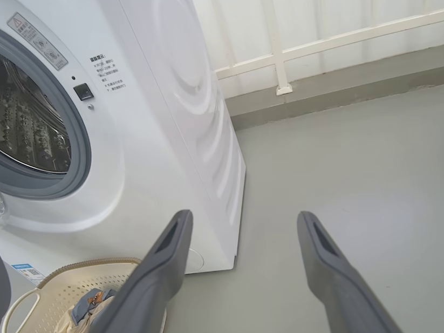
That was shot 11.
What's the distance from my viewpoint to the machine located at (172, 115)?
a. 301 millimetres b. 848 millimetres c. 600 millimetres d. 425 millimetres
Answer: d.
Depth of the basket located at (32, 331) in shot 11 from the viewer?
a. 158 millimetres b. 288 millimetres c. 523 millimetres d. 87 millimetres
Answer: c.
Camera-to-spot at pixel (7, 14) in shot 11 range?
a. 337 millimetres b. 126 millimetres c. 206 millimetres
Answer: a.
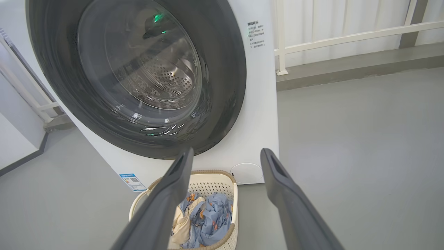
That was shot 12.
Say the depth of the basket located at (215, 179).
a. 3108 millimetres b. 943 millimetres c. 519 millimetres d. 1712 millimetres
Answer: c.
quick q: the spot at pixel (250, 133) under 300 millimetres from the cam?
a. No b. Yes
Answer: a.
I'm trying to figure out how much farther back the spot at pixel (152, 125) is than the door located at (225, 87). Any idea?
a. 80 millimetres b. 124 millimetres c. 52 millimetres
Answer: b.
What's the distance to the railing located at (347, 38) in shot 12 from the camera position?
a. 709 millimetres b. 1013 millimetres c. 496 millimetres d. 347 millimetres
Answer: b.
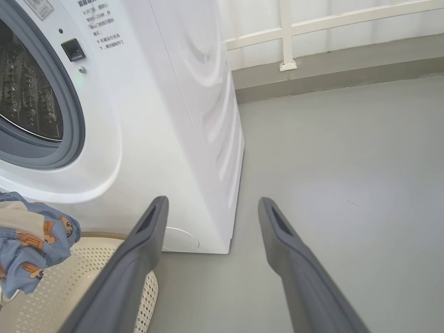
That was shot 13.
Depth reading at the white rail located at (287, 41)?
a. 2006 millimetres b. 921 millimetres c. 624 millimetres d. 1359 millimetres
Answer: b.
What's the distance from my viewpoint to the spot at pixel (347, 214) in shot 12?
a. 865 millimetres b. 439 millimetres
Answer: b.
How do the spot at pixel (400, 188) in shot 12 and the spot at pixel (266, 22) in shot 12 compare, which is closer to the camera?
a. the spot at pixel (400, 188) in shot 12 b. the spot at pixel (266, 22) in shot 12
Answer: b.
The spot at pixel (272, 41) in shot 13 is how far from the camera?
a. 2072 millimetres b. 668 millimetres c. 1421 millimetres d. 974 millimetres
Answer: d.
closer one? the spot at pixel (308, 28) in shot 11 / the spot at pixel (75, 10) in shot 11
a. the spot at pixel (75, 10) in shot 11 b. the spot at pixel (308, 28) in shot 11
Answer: a.
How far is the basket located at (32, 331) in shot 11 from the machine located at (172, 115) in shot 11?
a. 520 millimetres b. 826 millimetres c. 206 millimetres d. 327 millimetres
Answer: a.
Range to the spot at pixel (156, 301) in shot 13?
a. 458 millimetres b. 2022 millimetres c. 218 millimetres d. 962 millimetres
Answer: a.
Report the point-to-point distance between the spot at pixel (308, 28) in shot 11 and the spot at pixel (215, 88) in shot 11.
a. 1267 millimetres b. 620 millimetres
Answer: b.
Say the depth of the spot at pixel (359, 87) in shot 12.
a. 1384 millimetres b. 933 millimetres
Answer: b.
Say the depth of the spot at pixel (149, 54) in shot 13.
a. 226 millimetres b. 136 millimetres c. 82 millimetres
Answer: a.
